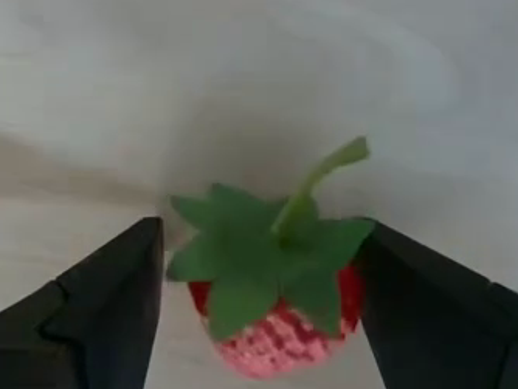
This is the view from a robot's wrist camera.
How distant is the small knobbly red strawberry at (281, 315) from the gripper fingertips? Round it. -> 0.02 m
